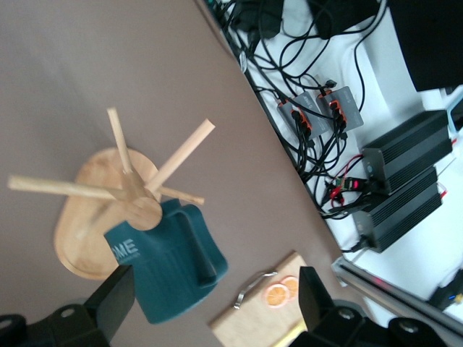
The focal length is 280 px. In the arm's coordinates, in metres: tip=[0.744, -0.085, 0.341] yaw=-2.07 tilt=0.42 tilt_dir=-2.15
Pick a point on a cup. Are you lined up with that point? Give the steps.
Cup: pixel (170, 263)
Where the gripper would land: (189, 248)
Offset right in the picture: about -0.016 m
Offset up in the picture: about -0.008 m
Picture right, in the arm's axes = (cos(yaw), sin(yaw)) = (cos(-2.07), sin(-2.07)) = (-0.479, -0.878)
Picture up, in the arm's axes = (-sin(yaw), cos(yaw)) = (0.878, -0.479)
Move = offset right * picture right + offset up * picture up = -0.016 * (-0.479, -0.878) + (-0.008) * (0.878, -0.479) = (0.001, 0.018) m
Goal = tip + move = (0.744, -0.085) + (0.001, 0.018) = (0.745, -0.067) m
Length of the move = sqrt(0.001^2 + 0.018^2) = 0.018 m
Lined up (within 0.02 m)? 0.018 < 0.02, so yes
